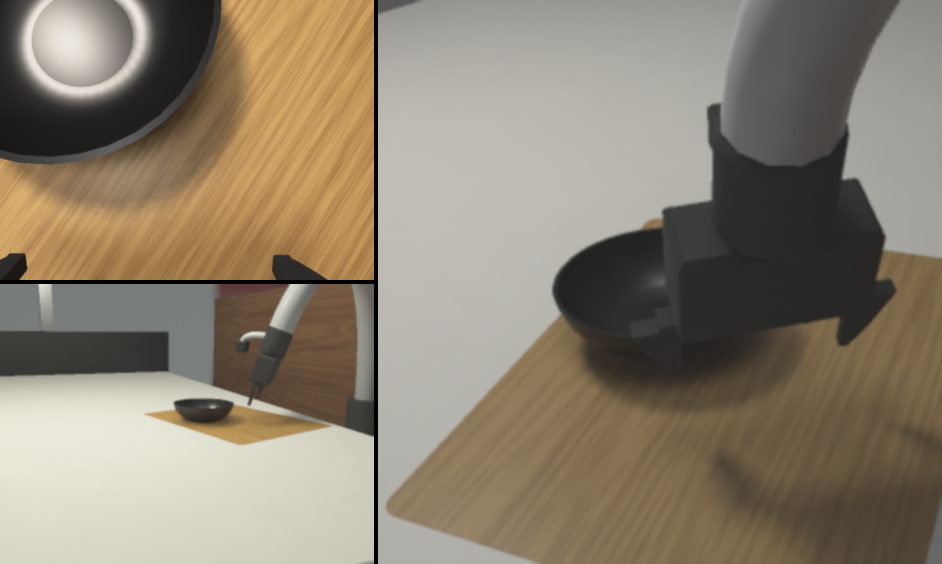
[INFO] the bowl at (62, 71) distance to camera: 15 cm
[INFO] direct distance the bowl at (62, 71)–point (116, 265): 10 cm
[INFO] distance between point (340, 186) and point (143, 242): 11 cm
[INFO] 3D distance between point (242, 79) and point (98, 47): 8 cm
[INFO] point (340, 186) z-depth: 15 cm
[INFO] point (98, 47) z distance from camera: 15 cm
